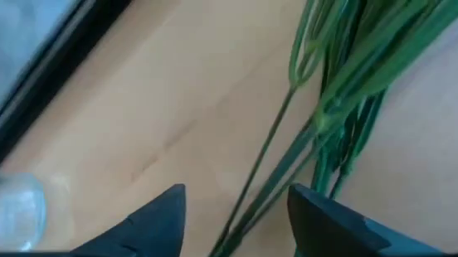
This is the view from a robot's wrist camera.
Compute the x-y correction (end-effector frame, no approach) needed to point the gripper at the green stems at pixel (328,124). Give it in m.
Answer:
0.037m right and 0.025m up to line up with the green stems at pixel (328,124).
how far ahead along the gripper direction is the green stems at pixel (328,124)
Give it in m.
Answer:
0.015m in the pointing direction.
